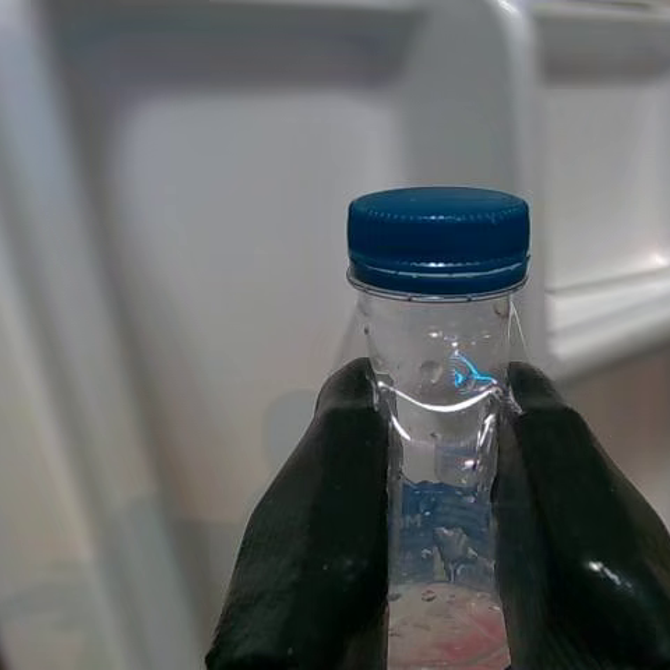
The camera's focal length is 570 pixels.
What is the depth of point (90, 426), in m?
0.163
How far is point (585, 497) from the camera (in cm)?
6.5
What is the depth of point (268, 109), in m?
0.186
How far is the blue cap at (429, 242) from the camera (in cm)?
8.2
